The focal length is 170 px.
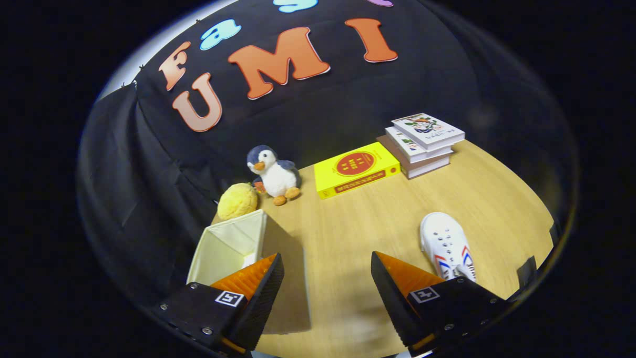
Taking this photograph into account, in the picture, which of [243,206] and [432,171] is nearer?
[432,171]

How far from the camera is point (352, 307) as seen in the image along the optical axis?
0.746 ft

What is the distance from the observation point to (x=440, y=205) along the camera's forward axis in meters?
0.340

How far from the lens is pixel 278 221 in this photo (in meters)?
0.538

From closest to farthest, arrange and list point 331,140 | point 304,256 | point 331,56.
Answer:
point 304,256 → point 331,56 → point 331,140

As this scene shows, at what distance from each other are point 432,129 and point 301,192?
541 millimetres

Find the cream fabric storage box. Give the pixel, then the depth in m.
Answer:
(229, 247), 0.398 m

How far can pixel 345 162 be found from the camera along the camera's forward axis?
60.6 centimetres

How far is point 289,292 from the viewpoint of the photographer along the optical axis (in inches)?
9.29

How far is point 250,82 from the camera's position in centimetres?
60.6

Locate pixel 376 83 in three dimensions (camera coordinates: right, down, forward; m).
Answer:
(0.247, -0.472, 0.603)

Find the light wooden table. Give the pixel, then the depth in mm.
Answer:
[382, 221], 384 mm

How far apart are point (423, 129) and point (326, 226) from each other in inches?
19.06

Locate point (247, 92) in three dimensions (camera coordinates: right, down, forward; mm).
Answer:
(-316, -450, 634)

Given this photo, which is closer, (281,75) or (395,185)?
(395,185)

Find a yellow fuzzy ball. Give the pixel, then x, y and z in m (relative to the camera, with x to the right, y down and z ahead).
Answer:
(238, 201), at (-0.282, 0.088, 0.555)

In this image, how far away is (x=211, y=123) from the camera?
729mm

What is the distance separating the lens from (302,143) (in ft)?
2.634

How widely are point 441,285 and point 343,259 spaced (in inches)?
12.25

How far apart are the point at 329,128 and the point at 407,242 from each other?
62.4 centimetres
